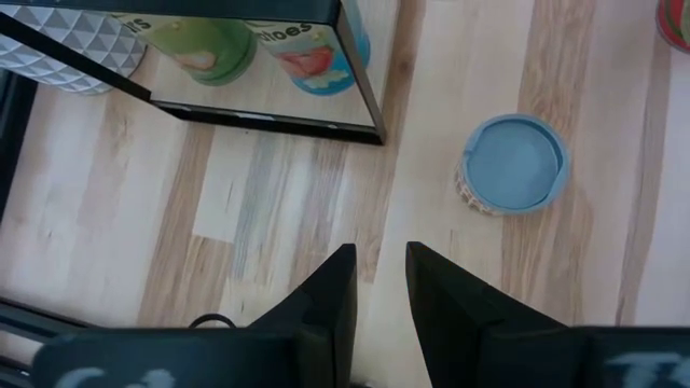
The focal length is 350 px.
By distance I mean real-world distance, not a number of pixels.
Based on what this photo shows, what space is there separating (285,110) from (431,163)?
12.7cm

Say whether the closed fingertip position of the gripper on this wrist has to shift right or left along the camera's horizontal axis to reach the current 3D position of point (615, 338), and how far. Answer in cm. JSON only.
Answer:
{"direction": "right", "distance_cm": 1.7}

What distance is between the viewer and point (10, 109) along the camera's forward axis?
1.203 feet

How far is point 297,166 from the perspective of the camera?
31.4 centimetres

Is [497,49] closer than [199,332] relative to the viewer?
No

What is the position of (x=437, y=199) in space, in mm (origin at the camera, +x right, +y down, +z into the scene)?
(73, 2, 288)

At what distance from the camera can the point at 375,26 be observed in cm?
26.7

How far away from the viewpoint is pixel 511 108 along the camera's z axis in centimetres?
28.4

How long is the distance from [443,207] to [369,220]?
0.204ft

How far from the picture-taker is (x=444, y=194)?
0.941 ft

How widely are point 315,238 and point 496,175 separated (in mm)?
155

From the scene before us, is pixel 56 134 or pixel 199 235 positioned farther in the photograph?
pixel 56 134

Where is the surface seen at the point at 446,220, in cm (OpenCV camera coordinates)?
(8.0, 1.9, 28.4)

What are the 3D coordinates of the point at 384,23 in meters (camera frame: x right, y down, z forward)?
(0.027, -0.134, 0.266)

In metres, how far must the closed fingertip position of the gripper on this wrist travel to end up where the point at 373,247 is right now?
0.186

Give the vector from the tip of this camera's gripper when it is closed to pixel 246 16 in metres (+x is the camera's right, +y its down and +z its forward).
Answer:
(-0.049, -0.087, 0.022)

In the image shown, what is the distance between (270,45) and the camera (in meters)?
0.201

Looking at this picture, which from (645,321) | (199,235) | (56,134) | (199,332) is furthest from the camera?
(56,134)

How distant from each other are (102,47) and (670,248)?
19.56 inches

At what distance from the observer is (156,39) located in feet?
0.711

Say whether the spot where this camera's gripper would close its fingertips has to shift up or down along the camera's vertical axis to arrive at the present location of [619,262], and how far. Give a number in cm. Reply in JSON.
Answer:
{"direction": "down", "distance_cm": 2.9}

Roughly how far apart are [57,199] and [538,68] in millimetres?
479

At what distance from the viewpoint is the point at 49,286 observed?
13.88 inches

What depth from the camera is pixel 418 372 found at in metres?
0.277

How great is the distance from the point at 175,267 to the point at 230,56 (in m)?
0.199

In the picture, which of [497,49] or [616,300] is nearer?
[616,300]

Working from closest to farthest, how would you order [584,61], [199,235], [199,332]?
[199,332] < [584,61] < [199,235]
